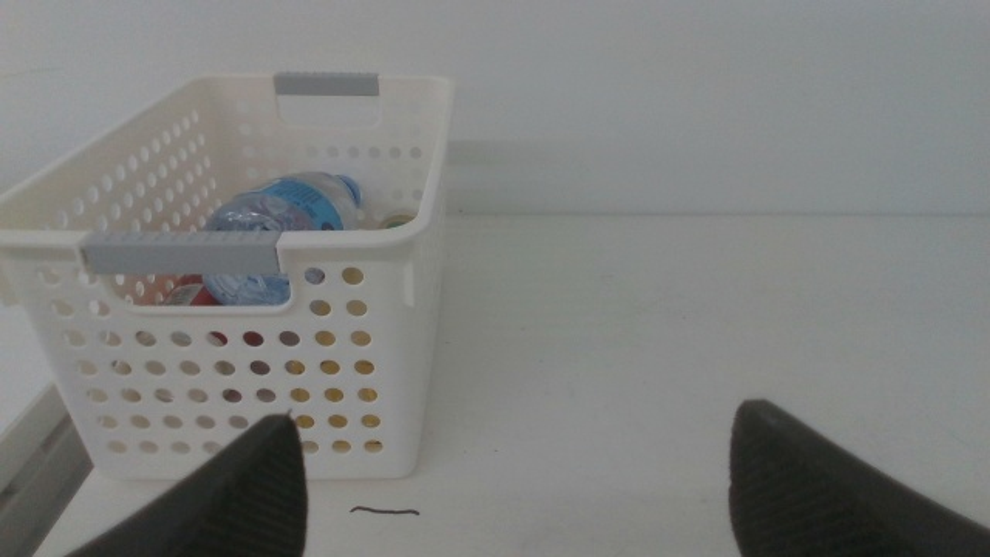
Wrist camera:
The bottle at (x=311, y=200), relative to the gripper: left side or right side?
left

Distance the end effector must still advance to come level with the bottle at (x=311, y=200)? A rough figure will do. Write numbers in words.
twenty-eight centimetres

